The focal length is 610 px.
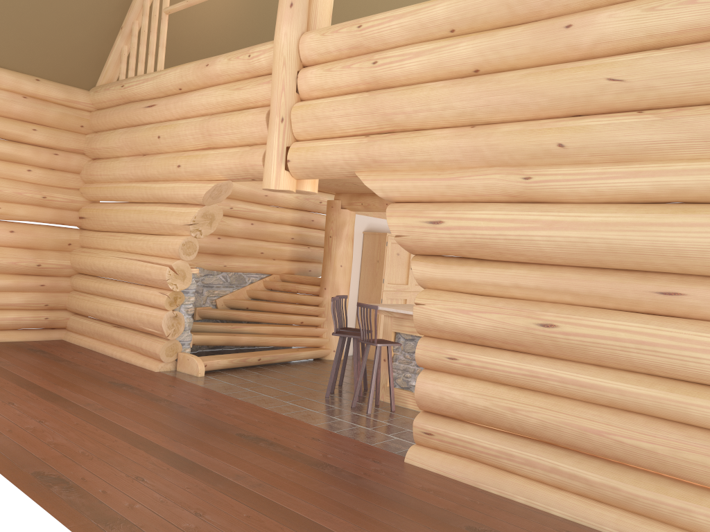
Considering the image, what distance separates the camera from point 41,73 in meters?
10.2

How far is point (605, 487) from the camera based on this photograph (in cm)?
462

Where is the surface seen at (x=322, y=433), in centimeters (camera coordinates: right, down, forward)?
(-34, 176, 643)

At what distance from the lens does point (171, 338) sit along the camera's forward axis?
882cm

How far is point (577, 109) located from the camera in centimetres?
504

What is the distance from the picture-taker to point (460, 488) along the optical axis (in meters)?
5.20

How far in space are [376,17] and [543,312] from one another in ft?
11.8

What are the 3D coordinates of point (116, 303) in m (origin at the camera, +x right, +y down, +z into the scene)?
(-3.79, 0.59, 9.78)

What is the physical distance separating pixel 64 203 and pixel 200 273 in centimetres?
263

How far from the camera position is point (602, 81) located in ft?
15.8

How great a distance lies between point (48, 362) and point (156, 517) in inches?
219

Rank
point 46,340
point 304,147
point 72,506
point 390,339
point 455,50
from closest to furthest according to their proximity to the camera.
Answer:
point 72,506 < point 455,50 < point 304,147 < point 390,339 < point 46,340

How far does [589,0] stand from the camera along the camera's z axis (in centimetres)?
505

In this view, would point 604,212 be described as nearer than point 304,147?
Yes

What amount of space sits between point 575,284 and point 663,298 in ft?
2.16

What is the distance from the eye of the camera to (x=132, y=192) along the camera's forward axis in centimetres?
963

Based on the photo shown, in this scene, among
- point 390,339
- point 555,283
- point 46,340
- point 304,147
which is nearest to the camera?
point 555,283

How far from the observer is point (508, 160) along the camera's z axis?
211 inches

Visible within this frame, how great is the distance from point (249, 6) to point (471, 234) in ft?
26.1

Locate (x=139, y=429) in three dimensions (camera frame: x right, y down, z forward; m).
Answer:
(-2.12, 1.60, 6.04)

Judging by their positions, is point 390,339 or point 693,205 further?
point 390,339

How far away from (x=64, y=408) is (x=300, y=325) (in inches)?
202
